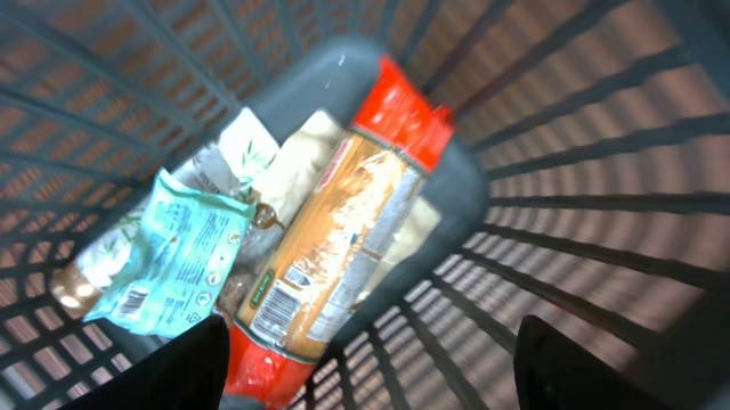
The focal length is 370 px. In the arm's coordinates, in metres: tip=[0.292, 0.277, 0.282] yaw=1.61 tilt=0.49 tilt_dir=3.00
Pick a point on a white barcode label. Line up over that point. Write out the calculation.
White barcode label: at (277, 311)
Where the gripper would land: (341, 253)
Error right in the picture ≈ -0.050 m
Error up in the picture ≈ -0.046 m
Picture right, in the arm's axes = (cos(yaw), sin(yaw)) = (cos(1.61), sin(1.61)) = (-0.039, 0.999)
Picture up, in the arm's axes = (-sin(yaw), cos(yaw)) = (-0.999, -0.039)
Move = error right × picture right + error up × picture up = -0.050 × (-0.039, 0.999) + (-0.046) × (-0.999, -0.039) = (0.048, -0.048) m
Goal = tip + move = (0.292, 0.277) + (0.048, -0.048) = (0.340, 0.229) m
Length of the move = √(0.048² + (-0.048)²) = 0.068 m
Lined up to begin with (within 0.02 m)? 0.068 ≥ 0.02, so no
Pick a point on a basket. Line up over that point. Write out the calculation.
Basket: at (576, 191)
Where the gripper would land: (341, 253)
Error right in the picture ≈ 0.151 m
Error up in the picture ≈ 0.047 m
Picture right, in the arm's axes = (cos(yaw), sin(yaw)) = (cos(1.61), sin(1.61)) = (-0.039, 0.999)
Picture up, in the arm's axes = (-sin(yaw), cos(yaw)) = (-0.999, -0.039)
Move = error right × picture right + error up × picture up = 0.151 × (-0.039, 0.999) + 0.047 × (-0.999, -0.039) = (-0.053, 0.149) m
Goal = tip + move = (0.292, 0.277) + (-0.053, 0.149) = (0.239, 0.426) m
Length of the move = √((-0.053)² + 0.149²) = 0.158 m
Lined up to begin with (within 0.02 m)? 0.158 ≥ 0.02, so no
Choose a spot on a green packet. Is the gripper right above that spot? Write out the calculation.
Green packet: at (157, 300)
Where the gripper would land: (341, 253)
Error right in the picture ≈ -0.143 m
Error up in the picture ≈ -0.037 m
Picture right, in the arm's axes = (cos(yaw), sin(yaw)) = (cos(1.61), sin(1.61)) = (-0.039, 0.999)
Picture up, in the arm's axes = (-sin(yaw), cos(yaw)) = (-0.999, -0.039)
Move = error right × picture right + error up × picture up = -0.143 × (-0.039, 0.999) + (-0.037) × (-0.999, -0.039) = (0.043, -0.141) m
Goal = tip + move = (0.292, 0.277) + (0.043, -0.141) = (0.335, 0.136) m
Length of the move = √(0.043² + (-0.141)²) = 0.147 m
Lined up (within 0.02 m)? 0.147 ≥ 0.02, so no
